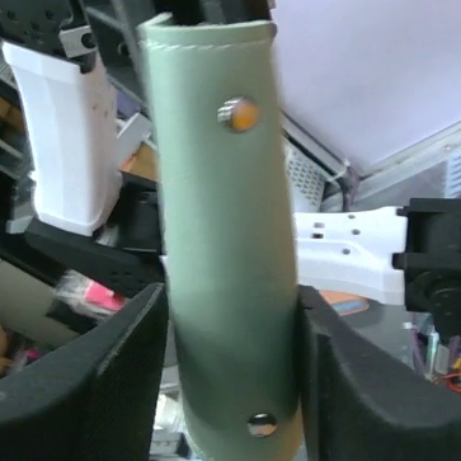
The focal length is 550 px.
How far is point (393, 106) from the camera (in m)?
0.704
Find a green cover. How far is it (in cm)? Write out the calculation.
Position in the image: (226, 211)
Edge pixels: (165, 249), (294, 237)
Span in the image = √((294 - 165)² + (249 - 237)²) = 130 px
True span ≈ 2.9 cm
Depth = focal length × true span / span in the image = 550 × 2.9 / 130 = 12.3 cm
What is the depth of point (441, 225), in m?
0.403
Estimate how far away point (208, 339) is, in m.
0.124
